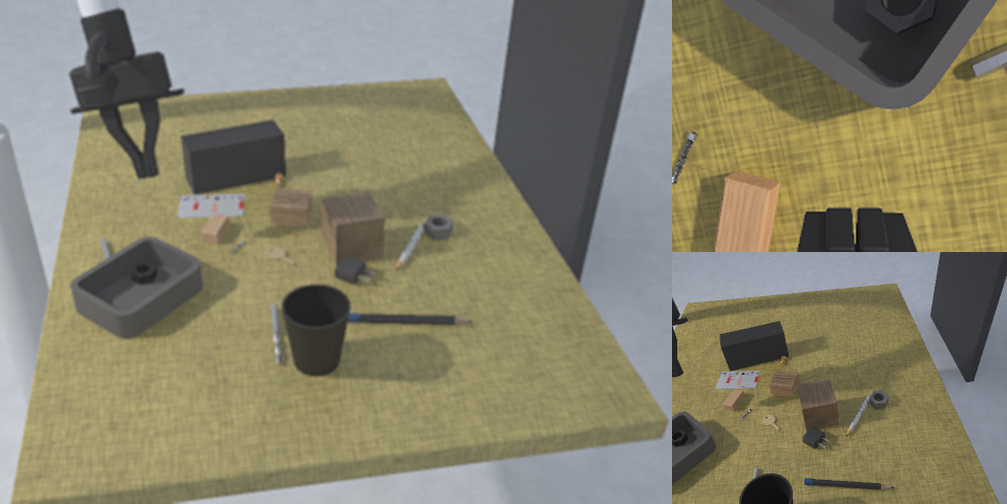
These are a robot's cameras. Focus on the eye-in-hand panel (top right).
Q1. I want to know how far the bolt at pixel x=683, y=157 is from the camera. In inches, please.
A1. 9.7 inches from the camera.

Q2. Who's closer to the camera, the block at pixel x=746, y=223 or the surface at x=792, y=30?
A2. The surface at x=792, y=30 is closest.

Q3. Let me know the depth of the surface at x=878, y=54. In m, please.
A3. Somewhere near 0.223 meters.

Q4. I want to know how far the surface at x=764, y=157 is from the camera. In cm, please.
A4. 24.3 centimeters or so.

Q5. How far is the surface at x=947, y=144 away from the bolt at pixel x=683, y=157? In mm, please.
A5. It comes to 119 millimeters.

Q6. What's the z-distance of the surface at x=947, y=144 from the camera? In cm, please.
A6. Around 22.6 centimeters.

